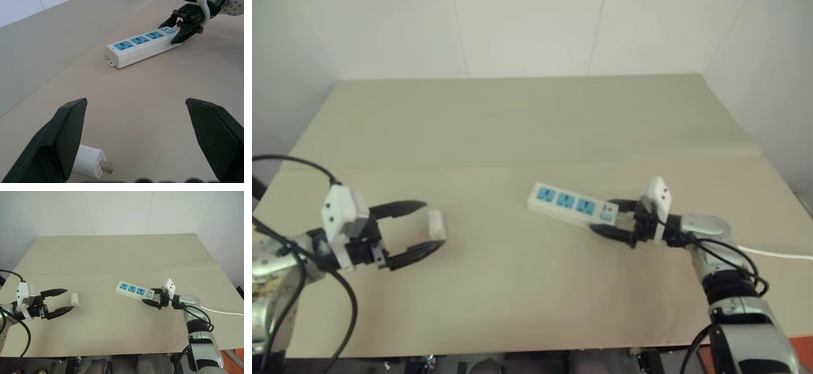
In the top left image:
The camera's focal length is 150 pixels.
(1) Depth order question: does the point at column 2, row 99 come after the charger at column 91, row 164 going away from the camera?
Solution: Yes.
(2) Depth order question: does the point at column 128, row 108 come after the point at column 37, row 137 going away from the camera?
Solution: Yes.
(3) Depth order question: does the point at column 148, row 45 come after the point at column 220, row 117 going away from the camera?
Solution: Yes.
(4) Depth order question: does the point at column 206, row 110 come after the point at column 24, row 110 going away from the camera?
Solution: No.
